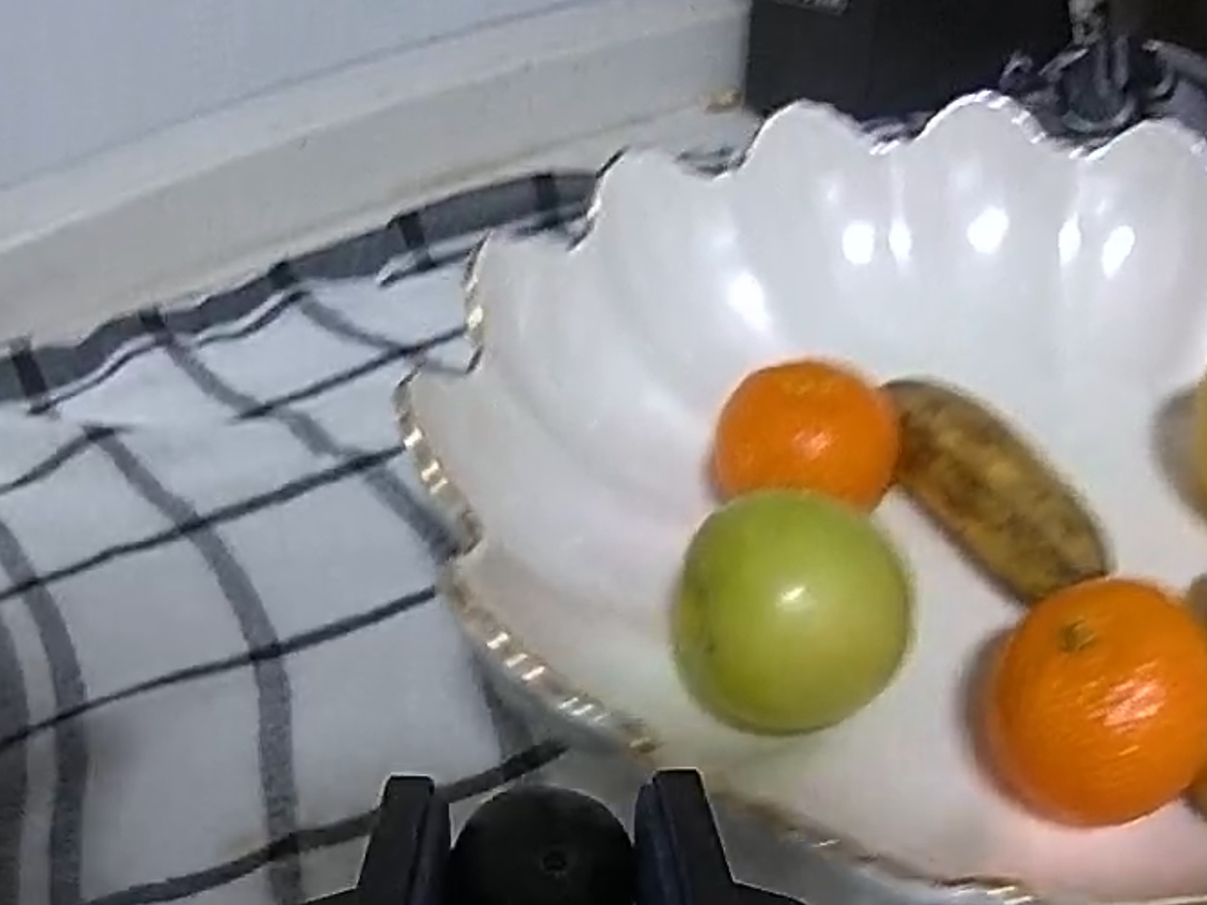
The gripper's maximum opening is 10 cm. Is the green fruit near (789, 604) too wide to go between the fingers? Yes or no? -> no
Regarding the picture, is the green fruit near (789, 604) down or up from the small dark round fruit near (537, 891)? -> up
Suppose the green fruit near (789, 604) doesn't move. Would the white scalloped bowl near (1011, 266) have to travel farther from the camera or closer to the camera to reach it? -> closer
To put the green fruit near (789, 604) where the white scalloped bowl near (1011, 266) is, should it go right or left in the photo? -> right
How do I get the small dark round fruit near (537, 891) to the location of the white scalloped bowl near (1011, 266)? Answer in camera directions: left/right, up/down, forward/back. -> 14.6 cm right, 11.7 cm up, 20.5 cm forward
